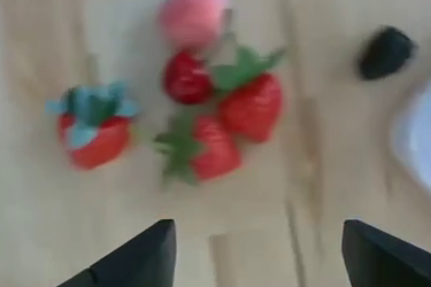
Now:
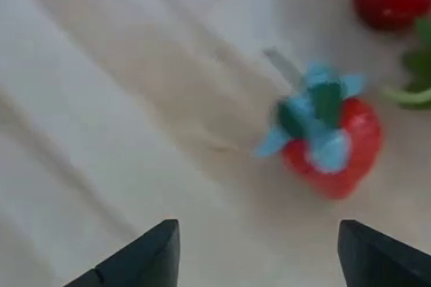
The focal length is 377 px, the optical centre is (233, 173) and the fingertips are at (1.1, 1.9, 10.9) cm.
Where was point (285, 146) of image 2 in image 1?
[62, 114]
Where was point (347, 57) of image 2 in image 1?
[143, 92]
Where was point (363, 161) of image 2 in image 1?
[99, 155]
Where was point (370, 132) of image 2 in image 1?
[113, 141]
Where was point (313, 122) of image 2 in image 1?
[80, 112]
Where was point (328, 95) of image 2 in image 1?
[99, 104]
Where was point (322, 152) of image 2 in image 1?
[76, 132]
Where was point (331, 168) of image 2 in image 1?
[75, 145]
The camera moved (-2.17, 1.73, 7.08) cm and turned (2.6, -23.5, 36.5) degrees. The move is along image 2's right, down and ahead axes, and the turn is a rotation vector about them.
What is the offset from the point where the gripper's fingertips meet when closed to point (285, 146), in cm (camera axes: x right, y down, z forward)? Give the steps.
In image 1: (62, 114)
Lens distortion: small
Without the rotation = (62, 114) rotated by (-2.6, 23.5, -36.5) degrees = (222, 192)
Parallax in x = 222 - 285 = -63 px
Pixels from centre = 222 - 233 = -11 px
Depth = (focal length * move right - pixels from centre * move ahead) / parallax = (377 * (-2.17) - (-11) * 7.08) / (-63) = (-818.09 - (-77.88)) / (-63) = -740.21 / (-63) = 11.7 cm
Right of the camera = (x - centre x) * depth / focal length = (285 - 233) * 11.7 / 377 = 1.6 cm
Down from the camera = (y - centre y) * depth / focal length = (146 - 173) * 11.7 / 377 = -0.8 cm
Offset = (right, down, depth) - fingertips = (1.6, -0.8, 11.7) - (1.1, 1.9, 10.9) = (0.5, -2.7, 0.8) cm
Would the fingertips close on that exact spot? no
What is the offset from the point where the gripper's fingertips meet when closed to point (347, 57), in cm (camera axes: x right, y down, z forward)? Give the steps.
In image 1: (143, 92)
Lens distortion: small
Without the rotation = (143, 92) rotated by (-2.6, 23.5, -36.5) degrees = (266, 131)
Parallax in x = 266 - 347 = -81 px
Pixels from centre = 266 - 233 = 33 px
Depth = (focal length * move right - pixels from centre * move ahead) / parallax = (377 * (-2.17) - 33 * 7.08) / (-81) = (-818.09 - 233.64) / (-81) = -1051.73 / (-81) = 13.0 cm
Right of the camera = (x - centre x) * depth / focal length = (347 - 233) * 13.0 / 377 = 3.9 cm
Down from the camera = (y - centre y) * depth / focal length = (57 - 173) * 13.0 / 377 = -4.0 cm
Offset = (right, down, depth) - fingertips = (3.9, -4.0, 13.0) - (1.1, 1.9, 10.9) = (2.8, -5.9, 2.1) cm
Would the fingertips close on that exact spot? no
